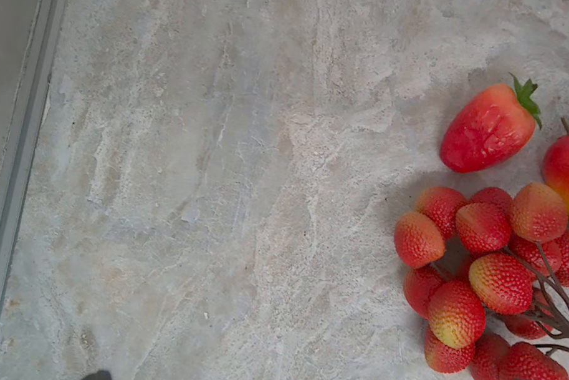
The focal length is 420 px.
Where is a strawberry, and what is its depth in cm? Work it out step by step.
Pixel: (494, 124)
Edge pixels: (452, 168), (535, 84)
Size in pixels = sqrt((535 - 452)^2 + (168 - 84)^2) = 118 px
Actual size ≈ 10.0 cm
Depth = focal length * actual size / size in pixels = 420 * 10.0 / 118 = 35.6 cm
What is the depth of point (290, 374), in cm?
31.9
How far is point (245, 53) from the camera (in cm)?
38.0
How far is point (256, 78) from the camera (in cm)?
37.4
